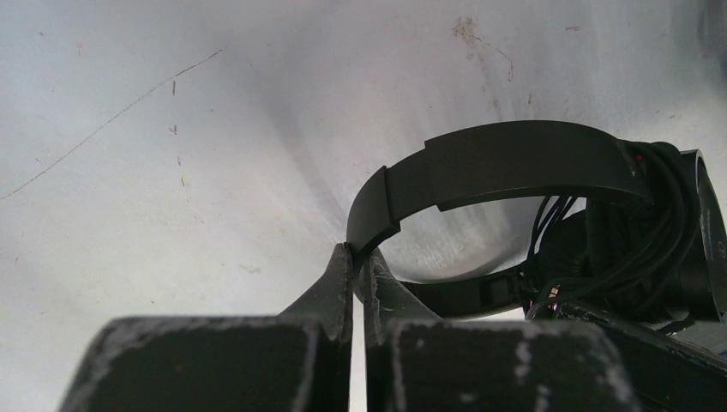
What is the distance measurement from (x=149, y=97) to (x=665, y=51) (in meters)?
0.261

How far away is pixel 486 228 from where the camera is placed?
8.96 inches

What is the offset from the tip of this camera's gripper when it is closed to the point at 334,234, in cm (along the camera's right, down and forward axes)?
(-1.6, -0.2, 6.3)

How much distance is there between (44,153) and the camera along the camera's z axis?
6.64 inches

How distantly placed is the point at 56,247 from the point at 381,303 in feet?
0.639

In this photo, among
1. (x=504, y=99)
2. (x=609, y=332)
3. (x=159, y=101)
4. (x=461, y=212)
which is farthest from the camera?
(x=461, y=212)

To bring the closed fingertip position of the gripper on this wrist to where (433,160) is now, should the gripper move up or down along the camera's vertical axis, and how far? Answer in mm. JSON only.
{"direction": "up", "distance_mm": 31}

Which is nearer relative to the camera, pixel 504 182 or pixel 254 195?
pixel 504 182

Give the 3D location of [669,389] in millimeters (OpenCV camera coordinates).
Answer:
(105, 63, 127)

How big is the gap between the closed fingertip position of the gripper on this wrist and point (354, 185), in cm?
6.0

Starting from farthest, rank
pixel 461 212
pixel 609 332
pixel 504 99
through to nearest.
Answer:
pixel 461 212, pixel 504 99, pixel 609 332

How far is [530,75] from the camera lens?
7.43 inches

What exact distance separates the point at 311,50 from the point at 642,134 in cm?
19.6

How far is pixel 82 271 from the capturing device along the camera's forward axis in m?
0.198

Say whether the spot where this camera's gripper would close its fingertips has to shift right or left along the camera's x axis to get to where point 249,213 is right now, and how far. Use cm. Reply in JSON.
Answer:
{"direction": "left", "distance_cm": 6.1}

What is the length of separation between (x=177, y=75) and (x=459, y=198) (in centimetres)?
13.8

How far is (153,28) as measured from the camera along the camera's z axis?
15.4 cm

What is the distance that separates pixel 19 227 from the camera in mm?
182

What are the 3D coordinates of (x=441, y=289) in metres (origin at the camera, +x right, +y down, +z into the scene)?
(0.048, 0.053, 0.234)

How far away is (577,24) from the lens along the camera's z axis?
0.594 feet

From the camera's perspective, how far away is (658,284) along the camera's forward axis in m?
0.140

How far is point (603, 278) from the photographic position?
6.19 inches

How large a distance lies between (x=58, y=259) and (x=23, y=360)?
7.9cm

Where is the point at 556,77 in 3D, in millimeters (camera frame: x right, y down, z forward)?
(100, -68, 191)

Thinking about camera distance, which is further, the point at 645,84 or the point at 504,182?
the point at 645,84

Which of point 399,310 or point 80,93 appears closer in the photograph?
point 399,310

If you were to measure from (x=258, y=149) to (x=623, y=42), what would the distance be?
0.640ft
